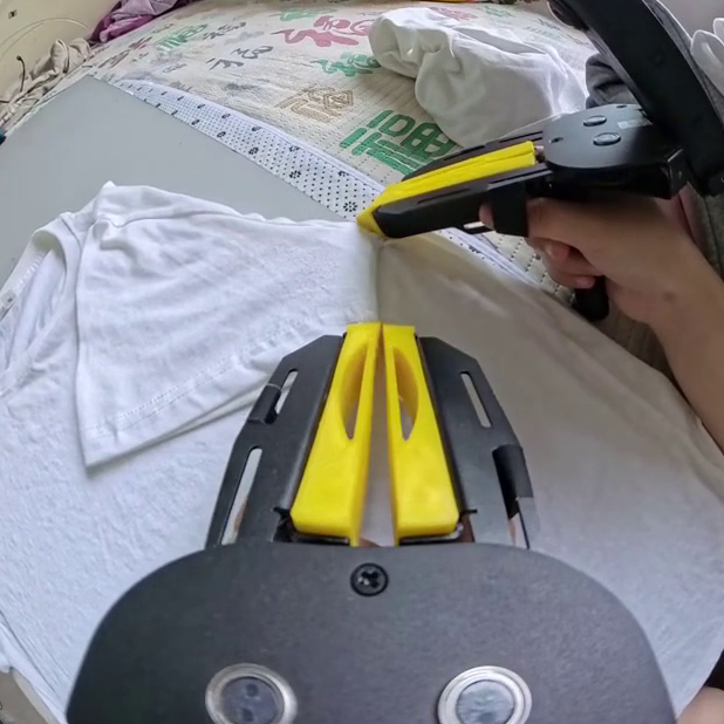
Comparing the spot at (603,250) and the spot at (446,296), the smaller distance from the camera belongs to the spot at (603,250).
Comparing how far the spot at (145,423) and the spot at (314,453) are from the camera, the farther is the spot at (145,423).
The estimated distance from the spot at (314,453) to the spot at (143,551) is 0.165 m.
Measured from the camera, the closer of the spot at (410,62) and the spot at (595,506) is the spot at (595,506).
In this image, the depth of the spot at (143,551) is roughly 0.152 m.
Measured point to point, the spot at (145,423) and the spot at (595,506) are 0.264 m apart.
